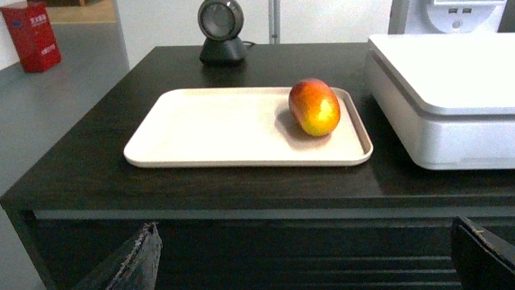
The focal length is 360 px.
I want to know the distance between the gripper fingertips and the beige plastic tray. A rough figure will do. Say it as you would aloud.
Seventeen inches.

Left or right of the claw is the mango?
Right.

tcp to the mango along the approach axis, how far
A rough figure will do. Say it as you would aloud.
Fourteen inches.

